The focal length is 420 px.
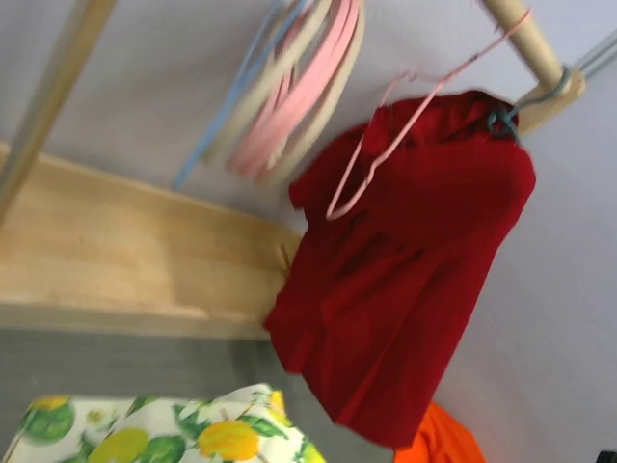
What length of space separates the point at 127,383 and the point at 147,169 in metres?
0.254

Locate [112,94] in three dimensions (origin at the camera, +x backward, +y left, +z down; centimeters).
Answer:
(-50.0, 24.0, -16.8)

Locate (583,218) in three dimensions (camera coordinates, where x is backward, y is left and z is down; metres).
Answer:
(-0.755, -0.492, -0.023)

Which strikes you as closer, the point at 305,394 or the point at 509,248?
the point at 305,394

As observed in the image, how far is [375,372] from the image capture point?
0.505 meters

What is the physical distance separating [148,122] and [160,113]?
0.021 meters

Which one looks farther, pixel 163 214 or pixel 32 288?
pixel 163 214

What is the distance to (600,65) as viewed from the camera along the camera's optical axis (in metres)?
0.691

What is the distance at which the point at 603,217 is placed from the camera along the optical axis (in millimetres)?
733

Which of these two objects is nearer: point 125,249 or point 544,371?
point 125,249

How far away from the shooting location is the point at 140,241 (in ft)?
1.614

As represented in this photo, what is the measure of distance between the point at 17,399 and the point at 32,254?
0.459 feet

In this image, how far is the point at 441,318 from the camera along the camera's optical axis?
18.89 inches

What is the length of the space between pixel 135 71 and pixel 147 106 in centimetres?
4.3

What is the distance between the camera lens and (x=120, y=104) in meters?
0.506

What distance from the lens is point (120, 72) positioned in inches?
19.60

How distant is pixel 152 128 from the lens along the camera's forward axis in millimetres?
530

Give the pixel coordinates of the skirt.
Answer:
[168, 432]
